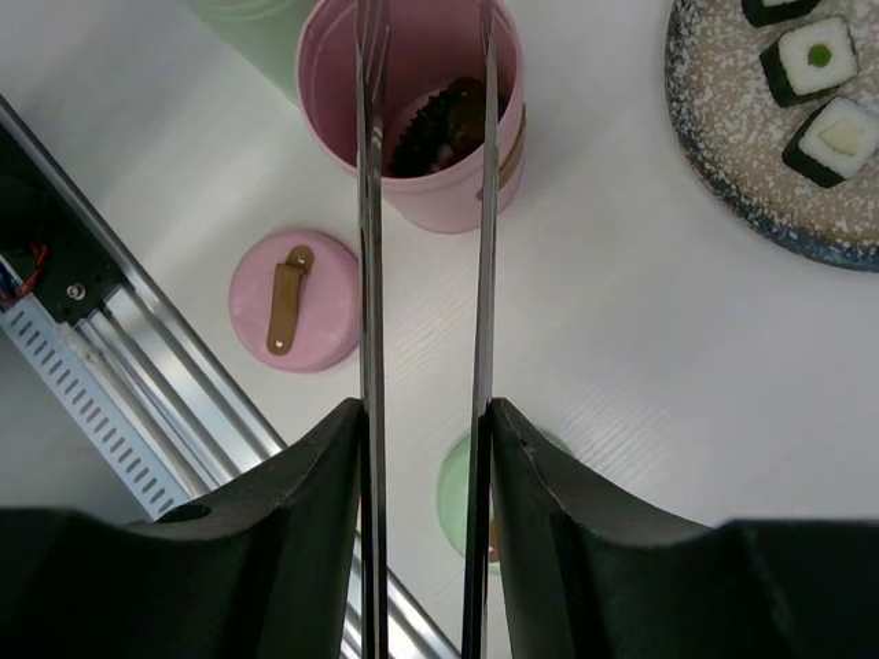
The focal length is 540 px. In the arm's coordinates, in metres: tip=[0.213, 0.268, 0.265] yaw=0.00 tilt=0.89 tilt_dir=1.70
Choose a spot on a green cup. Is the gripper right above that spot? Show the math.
Green cup: at (261, 28)
Spot straight below the gripper: (481, 364)
Gap right in the image ≈ -0.111 m
Gap up in the image ≈ 0.184 m
Image right, in the arm's axes = (cos(yaw), sin(yaw)) = (cos(0.00), sin(0.00)) = (1.000, 0.000)
Image up, in the arm's axes = (-sin(yaw), cos(yaw)) = (0.000, 1.000)
Move = gap right × image right + gap up × image up = -0.111 × (1.000, 0.000) + 0.184 × (0.000, 1.000) = (-0.111, 0.184) m
Target = tip + move = (0.213, 0.268) + (-0.111, 0.184) = (0.102, 0.452) m
Length of the move = √((-0.111)² + 0.184²) = 0.215 m
Lined up (within 0.02 m)? 0.215 ≥ 0.02, so no
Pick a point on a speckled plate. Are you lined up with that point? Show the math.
Speckled plate: at (734, 131)
Spot straight below the gripper: (481, 364)
Gap right in the image ≈ 0.168 m
Gap up in the image ≈ 0.158 m
Image right, in the arm's axes = (cos(yaw), sin(yaw)) = (cos(0.00), sin(0.00)) = (1.000, 0.000)
Image up, in the arm's axes = (-sin(yaw), cos(yaw)) = (0.000, 1.000)
Move = gap right × image right + gap up × image up = 0.168 × (1.000, 0.000) + 0.158 × (0.000, 1.000) = (0.168, 0.158) m
Target = tip + move = (0.213, 0.268) + (0.168, 0.158) = (0.381, 0.426) m
Length of the move = √(0.168² + 0.158²) = 0.231 m
Lined up (within 0.02 m)? 0.231 ≥ 0.02, so no
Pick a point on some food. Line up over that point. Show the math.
Food: at (811, 61)
Spot straight below the gripper: (481, 364)
Gap right in the image ≈ 0.203 m
Gap up in the image ≈ 0.190 m
Image right, in the arm's axes = (cos(yaw), sin(yaw)) = (cos(0.00), sin(0.00)) = (1.000, 0.000)
Image up, in the arm's axes = (-sin(yaw), cos(yaw)) = (0.000, 1.000)
Move = gap right × image right + gap up × image up = 0.203 × (1.000, 0.000) + 0.190 × (0.000, 1.000) = (0.203, 0.190) m
Target = tip + move = (0.213, 0.268) + (0.203, 0.190) = (0.416, 0.458) m
Length of the move = √(0.203² + 0.190²) = 0.278 m
Lined up to begin with (within 0.02 m)? 0.278 ≥ 0.02, so no
